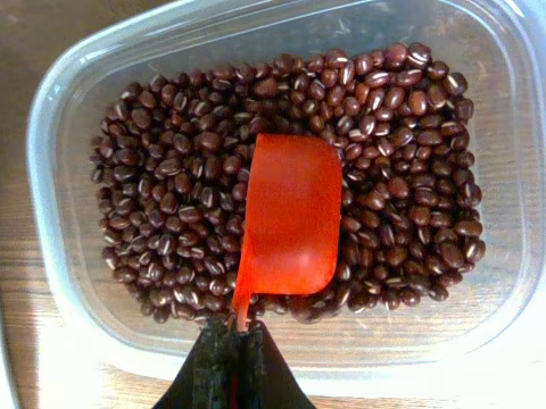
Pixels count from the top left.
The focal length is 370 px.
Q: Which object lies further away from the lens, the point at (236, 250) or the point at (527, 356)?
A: The point at (527, 356)
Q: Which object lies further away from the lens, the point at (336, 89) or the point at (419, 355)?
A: The point at (419, 355)
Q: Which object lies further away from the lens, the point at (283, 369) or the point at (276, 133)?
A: The point at (276, 133)
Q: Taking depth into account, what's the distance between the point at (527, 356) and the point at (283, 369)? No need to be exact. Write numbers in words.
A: Six inches
